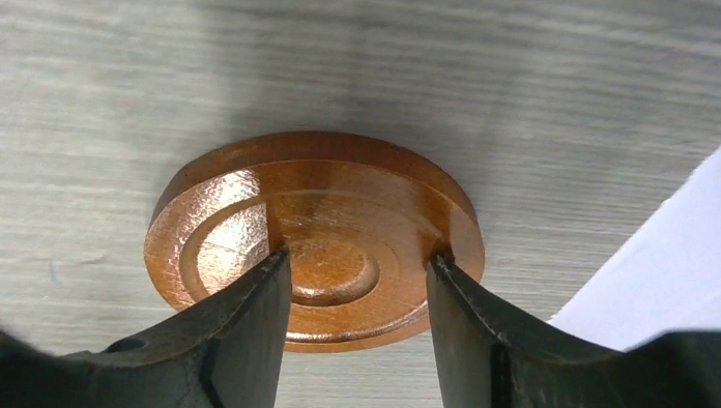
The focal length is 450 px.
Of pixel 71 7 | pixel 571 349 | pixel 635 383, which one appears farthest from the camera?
pixel 71 7

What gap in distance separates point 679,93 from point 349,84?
82 mm

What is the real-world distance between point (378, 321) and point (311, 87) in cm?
9.5

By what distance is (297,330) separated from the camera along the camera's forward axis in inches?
6.62

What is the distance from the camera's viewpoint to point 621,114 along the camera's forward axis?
114 mm

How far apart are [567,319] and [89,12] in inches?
8.41

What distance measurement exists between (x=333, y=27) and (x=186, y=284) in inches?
3.81

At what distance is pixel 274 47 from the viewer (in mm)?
98

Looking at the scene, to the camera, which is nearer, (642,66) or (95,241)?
(642,66)

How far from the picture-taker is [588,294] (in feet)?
0.65

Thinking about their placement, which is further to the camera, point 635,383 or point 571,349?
point 571,349

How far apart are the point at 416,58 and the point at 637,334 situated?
0.19 meters

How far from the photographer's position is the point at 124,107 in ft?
0.36

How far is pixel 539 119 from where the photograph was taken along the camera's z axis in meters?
0.12

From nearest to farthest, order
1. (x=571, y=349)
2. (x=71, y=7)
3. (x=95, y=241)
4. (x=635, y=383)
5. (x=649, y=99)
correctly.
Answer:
(x=635, y=383), (x=571, y=349), (x=71, y=7), (x=649, y=99), (x=95, y=241)

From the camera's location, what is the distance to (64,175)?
0.12 meters

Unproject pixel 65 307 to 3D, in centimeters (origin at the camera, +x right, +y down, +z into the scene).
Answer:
(-11.7, 4.1, 17.8)

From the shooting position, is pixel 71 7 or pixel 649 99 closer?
pixel 71 7

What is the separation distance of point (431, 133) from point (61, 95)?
90 millimetres

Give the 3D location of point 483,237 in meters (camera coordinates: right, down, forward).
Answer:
(0.042, 0.011, 0.151)

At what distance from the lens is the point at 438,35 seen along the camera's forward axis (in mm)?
97

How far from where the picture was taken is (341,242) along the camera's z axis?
0.447 feet

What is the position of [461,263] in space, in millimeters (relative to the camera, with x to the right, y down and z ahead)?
(33, 19, 146)
